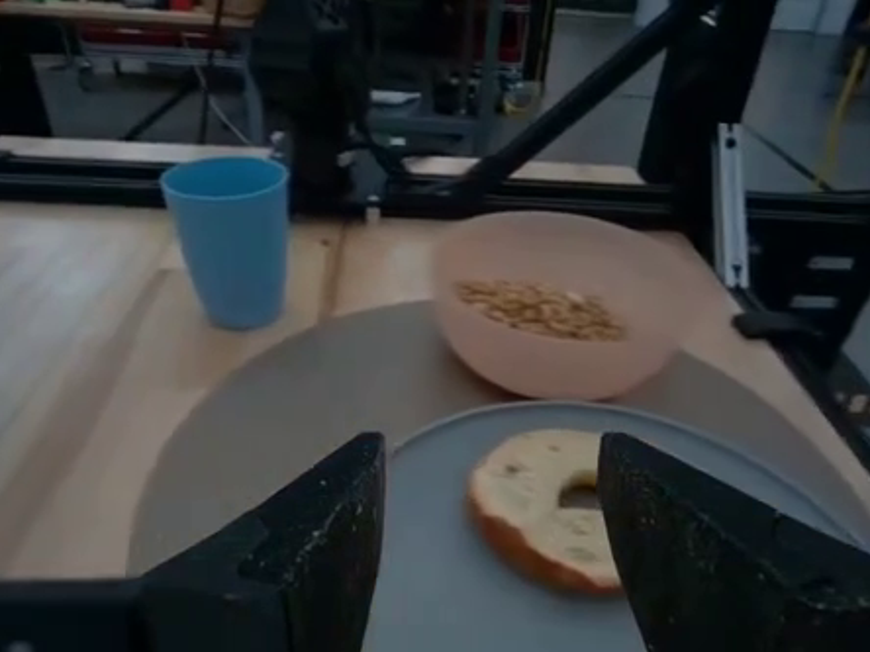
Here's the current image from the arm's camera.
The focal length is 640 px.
Q: Fingertips to the bagel near [549, 537]: how far (inches)?
A: 7.4 inches
